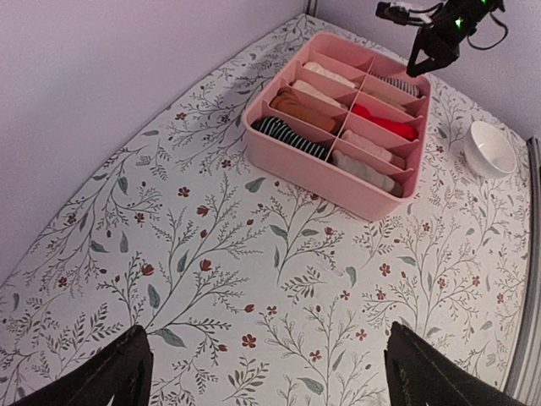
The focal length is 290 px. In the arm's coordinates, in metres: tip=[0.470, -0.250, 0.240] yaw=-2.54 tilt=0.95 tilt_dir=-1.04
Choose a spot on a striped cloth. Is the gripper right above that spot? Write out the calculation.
Striped cloth: at (273, 127)
Going straight down, the gripper lands at: (251, 344)
Gap right in the picture ≈ 0.021 m
Gap up in the picture ≈ 0.259 m
Picture right, in the arm's axes = (cos(yaw), sin(yaw)) = (cos(-2.54), sin(-2.54)) = (-0.824, -0.566)
Picture up, in the arm's axes = (-sin(yaw), cos(yaw)) = (0.566, -0.824)
Move = gap right · picture right + gap up · picture up = 0.021 · (-0.824, -0.566) + 0.259 · (0.566, -0.824) = (0.129, -0.225) m
New position = tip + move = (0.470, -0.250) + (0.129, -0.225) = (0.599, -0.475) m
Distance to move = √(0.129² + (-0.225)²) = 0.259 m
Lined up (within 0.02 m)? 0.259 ≥ 0.02, so no
